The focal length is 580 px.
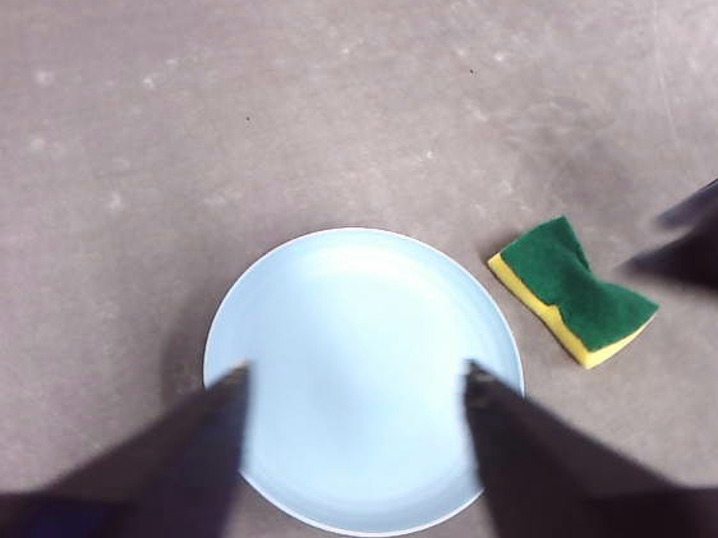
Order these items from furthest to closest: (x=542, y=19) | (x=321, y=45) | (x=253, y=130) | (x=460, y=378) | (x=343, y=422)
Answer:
1. (x=542, y=19)
2. (x=321, y=45)
3. (x=253, y=130)
4. (x=460, y=378)
5. (x=343, y=422)

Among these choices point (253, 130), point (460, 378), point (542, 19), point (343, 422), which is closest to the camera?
point (343, 422)

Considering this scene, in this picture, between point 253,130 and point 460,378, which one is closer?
point 460,378

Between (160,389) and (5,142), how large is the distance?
23.6 cm

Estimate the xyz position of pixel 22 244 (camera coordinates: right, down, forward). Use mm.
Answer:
(-231, -17, 399)

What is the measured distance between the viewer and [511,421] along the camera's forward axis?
100 millimetres

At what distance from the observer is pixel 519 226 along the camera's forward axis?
1.563 feet

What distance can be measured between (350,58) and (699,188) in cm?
34.3

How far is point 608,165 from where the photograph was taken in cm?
53.0

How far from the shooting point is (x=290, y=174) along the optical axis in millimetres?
468

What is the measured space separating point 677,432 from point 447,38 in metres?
0.413

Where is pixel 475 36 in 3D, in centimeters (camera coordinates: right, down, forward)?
(12.0, -24.0, 59.8)

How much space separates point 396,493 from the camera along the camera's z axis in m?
0.345

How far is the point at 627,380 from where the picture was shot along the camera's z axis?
41.7cm

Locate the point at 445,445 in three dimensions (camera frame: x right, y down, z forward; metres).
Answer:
(0.054, 0.110, 0.365)

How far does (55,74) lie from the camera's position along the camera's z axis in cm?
48.3

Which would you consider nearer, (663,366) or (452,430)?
(452,430)

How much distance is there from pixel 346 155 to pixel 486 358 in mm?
206

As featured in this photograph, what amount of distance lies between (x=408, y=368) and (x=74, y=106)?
13.30 inches

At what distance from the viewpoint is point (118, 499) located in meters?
0.076

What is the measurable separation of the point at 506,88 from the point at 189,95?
29.7cm

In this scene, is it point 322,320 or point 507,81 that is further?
point 507,81

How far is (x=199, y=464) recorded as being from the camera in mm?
97
